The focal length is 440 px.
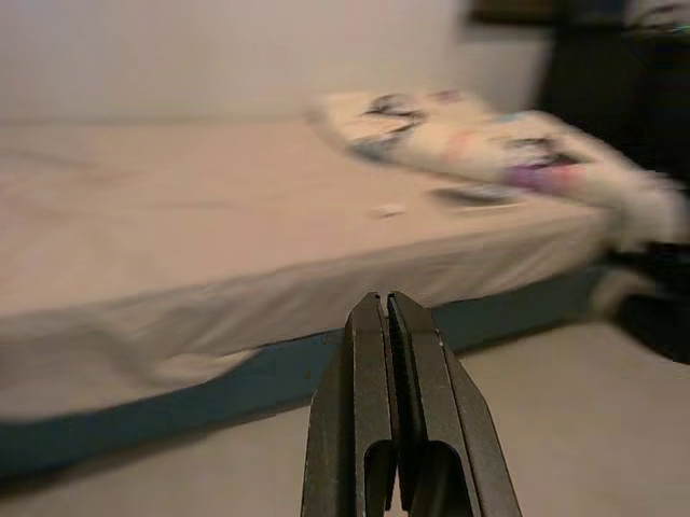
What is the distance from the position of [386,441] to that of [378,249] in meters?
0.817

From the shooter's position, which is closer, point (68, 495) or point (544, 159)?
point (68, 495)

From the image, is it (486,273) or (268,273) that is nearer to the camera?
(268,273)

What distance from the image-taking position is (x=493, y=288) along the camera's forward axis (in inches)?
40.52

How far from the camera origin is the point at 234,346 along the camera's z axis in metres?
0.831

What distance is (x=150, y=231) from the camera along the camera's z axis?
0.875 metres

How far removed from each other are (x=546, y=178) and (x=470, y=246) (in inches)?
13.93

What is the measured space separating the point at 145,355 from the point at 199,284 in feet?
0.518

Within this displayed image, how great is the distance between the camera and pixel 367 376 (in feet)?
0.253

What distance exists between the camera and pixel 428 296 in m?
0.957

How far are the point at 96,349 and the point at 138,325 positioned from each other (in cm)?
7.9

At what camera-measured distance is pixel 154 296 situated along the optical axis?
0.743 metres

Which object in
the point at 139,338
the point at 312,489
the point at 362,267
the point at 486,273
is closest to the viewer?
the point at 312,489

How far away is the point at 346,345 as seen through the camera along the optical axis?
8.8cm

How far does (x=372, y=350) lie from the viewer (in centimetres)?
8.3

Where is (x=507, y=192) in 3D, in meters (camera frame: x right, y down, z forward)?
(0.398, -0.150, 1.091)

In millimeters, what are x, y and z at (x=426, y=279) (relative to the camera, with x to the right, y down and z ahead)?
(167, 57, 931)

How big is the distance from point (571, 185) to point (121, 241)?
105.5 centimetres

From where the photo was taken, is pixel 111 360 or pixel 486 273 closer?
pixel 111 360

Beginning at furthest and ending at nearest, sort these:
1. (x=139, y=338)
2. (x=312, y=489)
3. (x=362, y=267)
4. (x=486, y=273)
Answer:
(x=486, y=273), (x=362, y=267), (x=139, y=338), (x=312, y=489)

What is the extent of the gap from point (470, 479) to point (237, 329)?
0.792m

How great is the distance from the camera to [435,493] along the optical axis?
71mm

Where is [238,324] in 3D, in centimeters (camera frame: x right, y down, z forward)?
(-20.2, 13.4, 81.3)
